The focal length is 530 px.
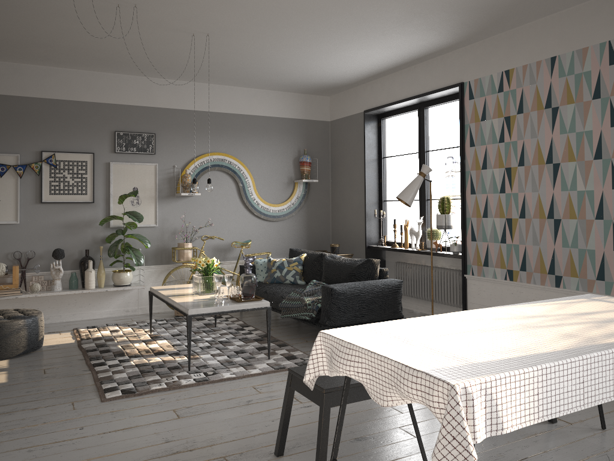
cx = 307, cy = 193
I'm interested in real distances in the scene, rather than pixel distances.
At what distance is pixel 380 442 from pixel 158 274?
14.7ft

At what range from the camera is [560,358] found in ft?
5.97

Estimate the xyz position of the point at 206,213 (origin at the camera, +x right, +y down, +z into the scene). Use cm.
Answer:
(-135, 26, 711)

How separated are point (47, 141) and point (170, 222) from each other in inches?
68.2

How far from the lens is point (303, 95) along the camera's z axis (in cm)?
786

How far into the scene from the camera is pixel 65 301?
626 centimetres

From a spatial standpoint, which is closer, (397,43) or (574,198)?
(574,198)

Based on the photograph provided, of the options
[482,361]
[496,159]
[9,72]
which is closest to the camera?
[482,361]

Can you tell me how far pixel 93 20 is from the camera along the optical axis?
4744 millimetres

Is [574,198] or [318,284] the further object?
[318,284]

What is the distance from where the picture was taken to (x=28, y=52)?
568cm

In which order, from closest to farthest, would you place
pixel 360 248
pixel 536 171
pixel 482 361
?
1. pixel 482 361
2. pixel 536 171
3. pixel 360 248

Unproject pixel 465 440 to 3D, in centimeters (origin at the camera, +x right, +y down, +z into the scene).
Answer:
(45, 70, 152)

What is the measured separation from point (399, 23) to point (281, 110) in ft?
10.1

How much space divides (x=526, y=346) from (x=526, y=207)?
322cm

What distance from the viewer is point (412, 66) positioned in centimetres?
637

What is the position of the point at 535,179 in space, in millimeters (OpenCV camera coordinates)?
(2083, -132, 4843)

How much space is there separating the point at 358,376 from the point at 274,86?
19.1 feet

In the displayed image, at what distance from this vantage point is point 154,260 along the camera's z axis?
22.2 ft

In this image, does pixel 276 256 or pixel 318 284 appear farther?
pixel 276 256

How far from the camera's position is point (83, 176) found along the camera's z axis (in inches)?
251

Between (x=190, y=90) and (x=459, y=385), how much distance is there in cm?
615

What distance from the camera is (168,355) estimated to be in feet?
15.5
